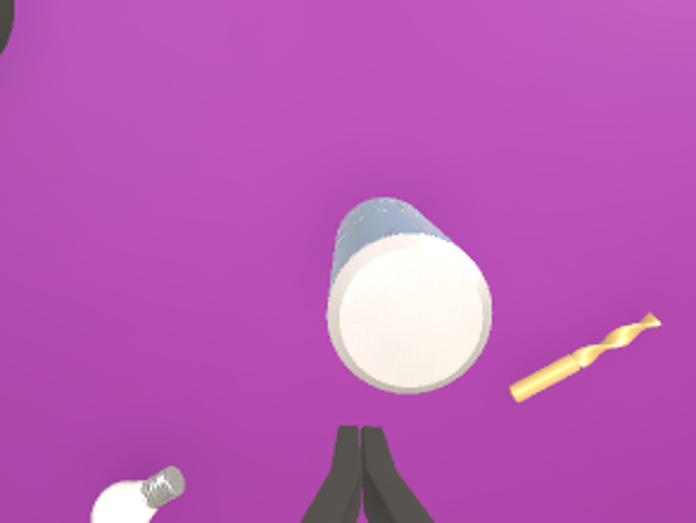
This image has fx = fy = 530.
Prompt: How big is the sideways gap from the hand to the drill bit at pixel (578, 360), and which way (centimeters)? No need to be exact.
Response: Right 13 cm.

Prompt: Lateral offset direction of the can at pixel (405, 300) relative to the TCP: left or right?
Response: Right.

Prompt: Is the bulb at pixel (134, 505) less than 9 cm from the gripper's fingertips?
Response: No.

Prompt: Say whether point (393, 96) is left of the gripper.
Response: No.

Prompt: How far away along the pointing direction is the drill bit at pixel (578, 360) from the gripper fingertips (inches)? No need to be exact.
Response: 6 in.

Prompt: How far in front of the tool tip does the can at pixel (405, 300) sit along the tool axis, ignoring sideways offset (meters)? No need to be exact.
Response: 0.02 m.

